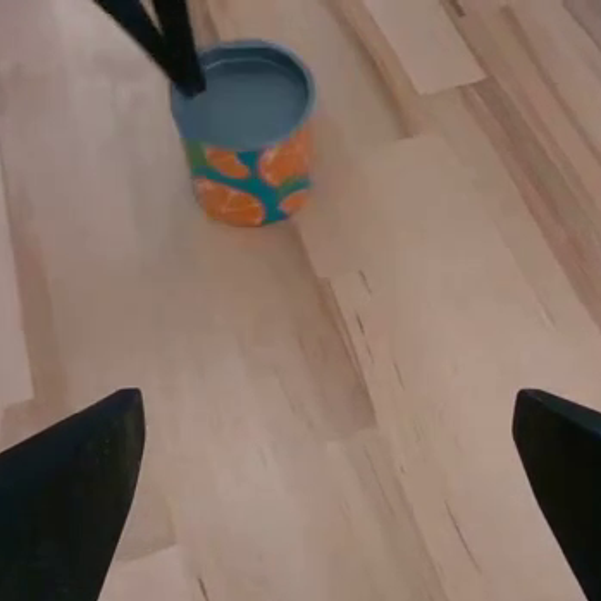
1. Give the two-axis move, ignoring depth, that centers the gripper on the can.
A: 3.0 cm to the right, then 4.8 cm down
B: 3.0 cm to the left, then 4.8 cm up
C: 3.0 cm to the right, then 4.8 cm up
D: 3.0 cm to the left, then 4.8 cm down
B
2. If I'm looking through this camera, how far away is the can?
A: 12.8 cm
B: 24.0 cm
B
